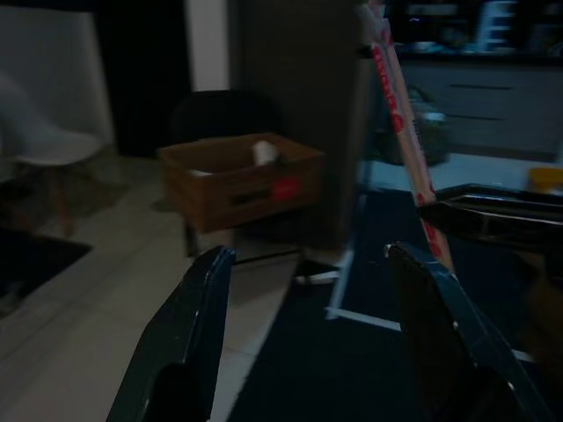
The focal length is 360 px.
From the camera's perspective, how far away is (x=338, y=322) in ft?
3.857

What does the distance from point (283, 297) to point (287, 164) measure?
0.518 metres

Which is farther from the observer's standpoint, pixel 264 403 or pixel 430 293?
pixel 264 403

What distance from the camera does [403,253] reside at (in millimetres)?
100

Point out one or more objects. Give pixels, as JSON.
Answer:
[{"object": "wrapper", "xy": [400, 115]}]

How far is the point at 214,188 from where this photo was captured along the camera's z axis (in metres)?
0.929

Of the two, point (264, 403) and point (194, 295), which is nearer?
point (194, 295)

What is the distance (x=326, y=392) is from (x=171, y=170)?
2.421 feet

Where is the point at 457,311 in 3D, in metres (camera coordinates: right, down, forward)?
(0.035, 0.021, 0.073)

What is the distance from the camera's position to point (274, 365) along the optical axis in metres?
1.031

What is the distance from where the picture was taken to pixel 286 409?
0.915m

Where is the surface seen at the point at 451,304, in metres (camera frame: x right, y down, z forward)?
(0.035, 0.020, 0.075)

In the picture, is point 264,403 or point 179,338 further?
point 264,403

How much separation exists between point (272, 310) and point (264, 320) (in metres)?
0.051

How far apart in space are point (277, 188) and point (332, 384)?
0.561m

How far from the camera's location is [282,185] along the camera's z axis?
1.041 metres

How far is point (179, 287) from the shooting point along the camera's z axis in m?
0.091

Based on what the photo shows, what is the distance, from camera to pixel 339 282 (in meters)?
1.359
